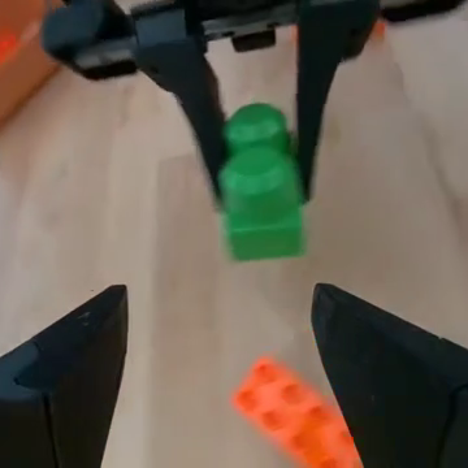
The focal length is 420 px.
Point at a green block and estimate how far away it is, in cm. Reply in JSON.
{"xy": [259, 174], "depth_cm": 15.0}
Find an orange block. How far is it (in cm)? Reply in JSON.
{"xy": [278, 403], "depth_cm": 20.5}
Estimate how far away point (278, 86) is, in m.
0.329
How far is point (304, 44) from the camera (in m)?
0.159
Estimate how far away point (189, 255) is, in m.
0.292
